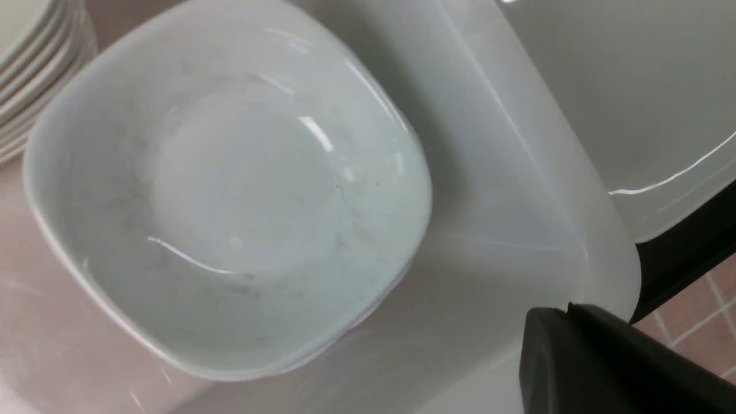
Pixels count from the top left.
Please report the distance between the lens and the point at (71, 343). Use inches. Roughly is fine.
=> 11 in.
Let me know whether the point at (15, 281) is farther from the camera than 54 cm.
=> No.
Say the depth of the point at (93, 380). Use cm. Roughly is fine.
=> 28 cm.
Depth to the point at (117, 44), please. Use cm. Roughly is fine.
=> 18 cm.
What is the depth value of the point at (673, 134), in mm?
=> 348 mm.
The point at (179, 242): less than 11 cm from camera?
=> No.
